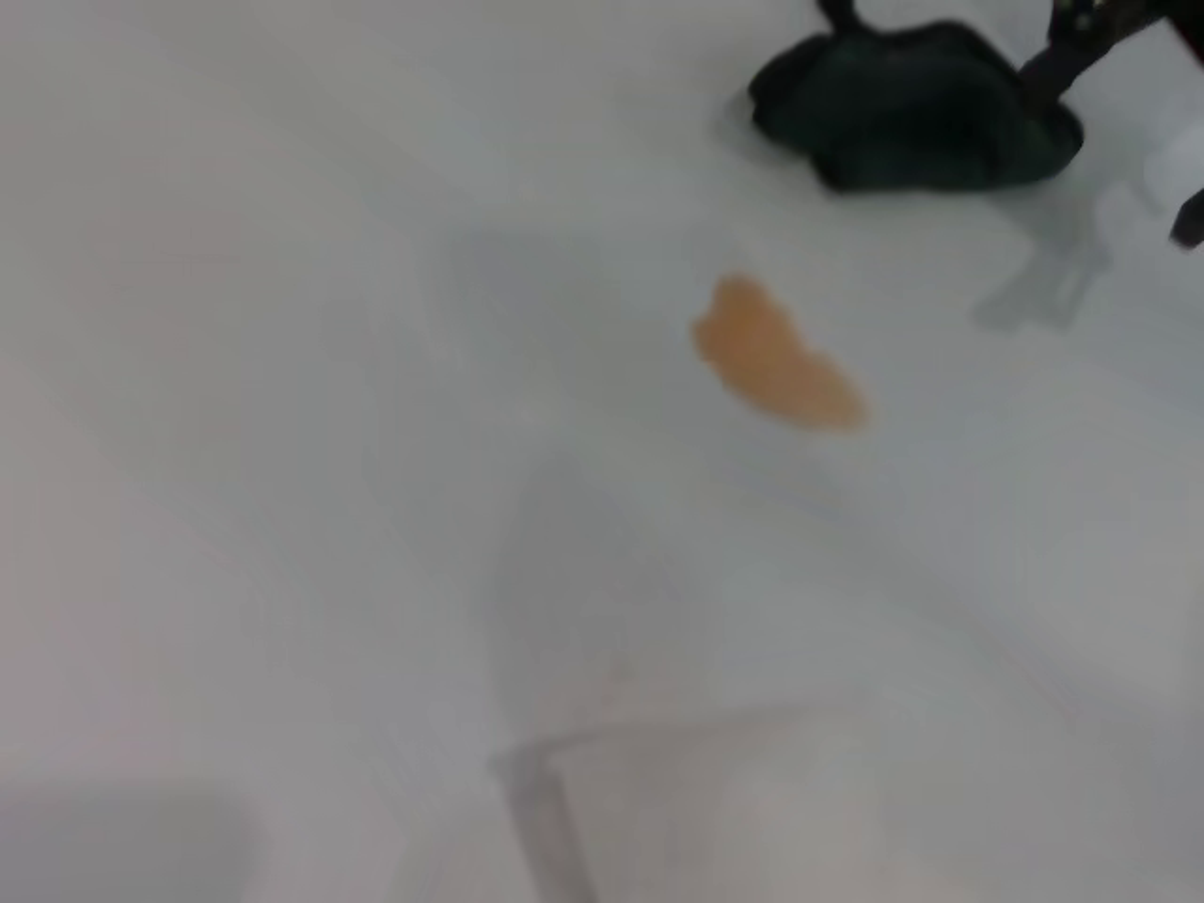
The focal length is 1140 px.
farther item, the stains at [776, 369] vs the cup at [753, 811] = The stains
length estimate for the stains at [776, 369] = 0.06 m
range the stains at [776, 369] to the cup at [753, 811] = 0.14 m
